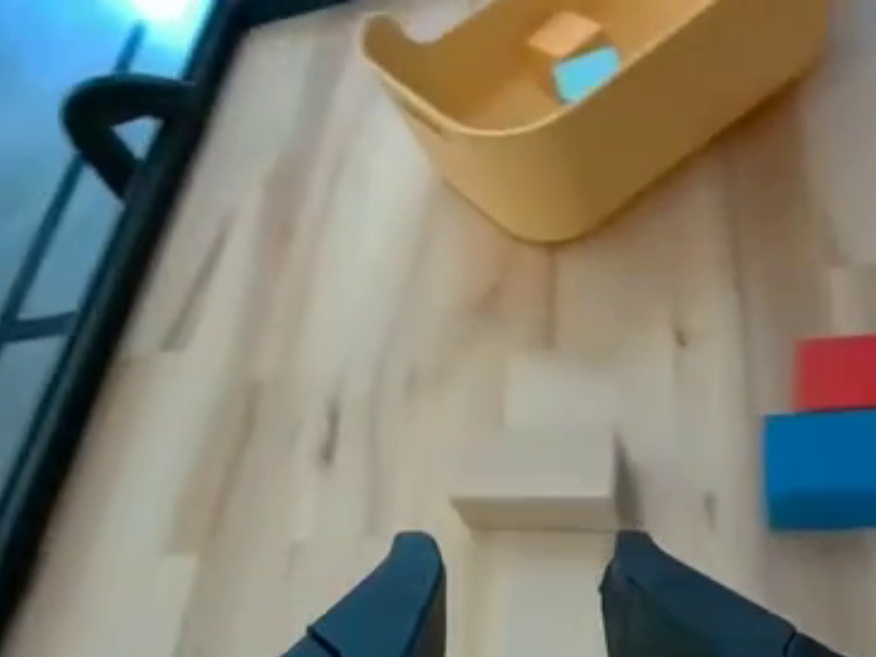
Query: If a reach ended at the blue block at pixel (x=872, y=463) instead of the pale wooden block at pixel (x=531, y=480), which way must the arm go to fix it, right or left?
[A] left
[B] right
Result: A
Query: In the camera image, if the gripper moves a little to the left, is it moving toward or away from the blue block at pixel (x=872, y=463)?
[A] toward
[B] away from
Result: B
